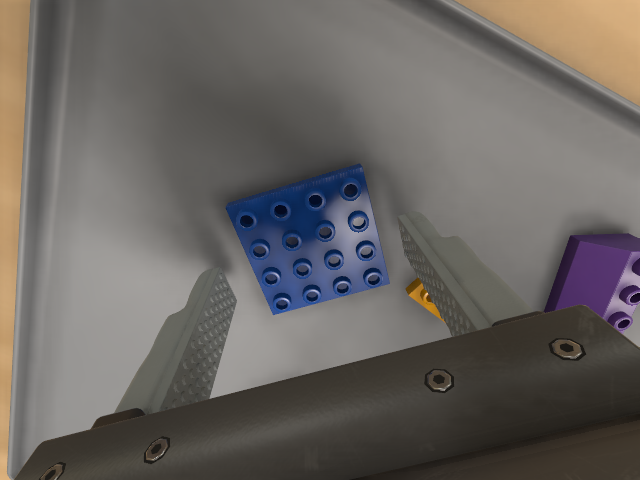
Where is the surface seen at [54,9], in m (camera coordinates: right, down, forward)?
(-0.093, -0.081, 0.118)

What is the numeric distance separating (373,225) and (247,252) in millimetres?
61

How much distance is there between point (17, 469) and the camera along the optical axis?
8.70 inches

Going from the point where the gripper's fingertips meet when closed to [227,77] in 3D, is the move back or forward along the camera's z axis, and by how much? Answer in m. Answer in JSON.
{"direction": "back", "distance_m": 0.019}

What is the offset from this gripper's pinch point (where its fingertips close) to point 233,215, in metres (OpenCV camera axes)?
(-0.036, -0.020, 0.000)

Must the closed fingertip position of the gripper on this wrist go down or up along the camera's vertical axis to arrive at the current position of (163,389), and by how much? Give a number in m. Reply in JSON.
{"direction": "down", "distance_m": 0.032}

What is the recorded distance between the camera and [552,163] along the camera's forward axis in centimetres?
15.6

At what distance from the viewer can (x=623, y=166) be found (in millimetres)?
159

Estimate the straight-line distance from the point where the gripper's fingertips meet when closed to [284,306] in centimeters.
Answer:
3.6

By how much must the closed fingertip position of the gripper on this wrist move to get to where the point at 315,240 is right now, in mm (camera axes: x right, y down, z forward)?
(1, -9, 8)

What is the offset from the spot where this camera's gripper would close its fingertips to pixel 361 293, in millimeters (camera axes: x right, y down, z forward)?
(26, 20, 30)

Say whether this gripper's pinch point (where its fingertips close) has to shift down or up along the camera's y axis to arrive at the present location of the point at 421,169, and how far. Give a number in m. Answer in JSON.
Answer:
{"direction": "up", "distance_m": 0.041}

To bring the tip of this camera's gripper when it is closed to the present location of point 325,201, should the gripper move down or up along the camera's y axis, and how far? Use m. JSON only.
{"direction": "up", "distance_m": 0.026}

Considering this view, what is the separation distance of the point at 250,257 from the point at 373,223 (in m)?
0.061

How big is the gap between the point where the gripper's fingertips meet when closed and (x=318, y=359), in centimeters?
8.0

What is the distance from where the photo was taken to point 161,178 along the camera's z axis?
150mm

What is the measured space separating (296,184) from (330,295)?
0.061 m

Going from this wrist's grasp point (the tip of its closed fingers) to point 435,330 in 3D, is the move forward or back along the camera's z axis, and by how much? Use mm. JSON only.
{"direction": "forward", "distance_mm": 45}

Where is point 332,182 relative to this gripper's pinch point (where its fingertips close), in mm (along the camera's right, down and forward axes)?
(9, -34, -4)

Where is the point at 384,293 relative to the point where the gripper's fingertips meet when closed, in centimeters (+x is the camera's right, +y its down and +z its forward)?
(3.8, 2.0, 3.1)
